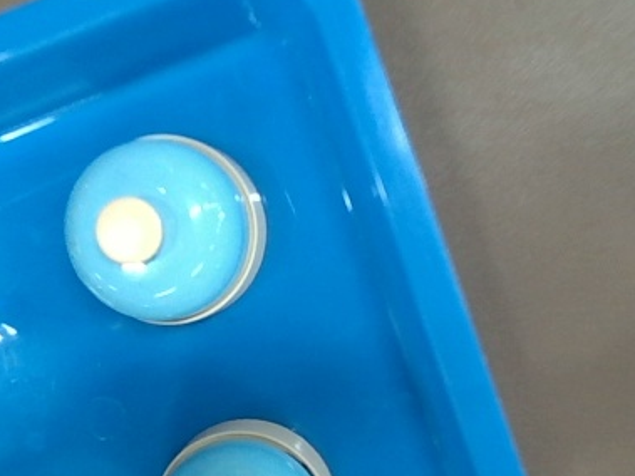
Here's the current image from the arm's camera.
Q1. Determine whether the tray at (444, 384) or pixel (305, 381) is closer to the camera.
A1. the tray at (444, 384)

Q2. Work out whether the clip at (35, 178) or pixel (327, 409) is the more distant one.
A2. not visible

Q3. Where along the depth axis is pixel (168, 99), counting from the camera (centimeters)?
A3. 23.9cm

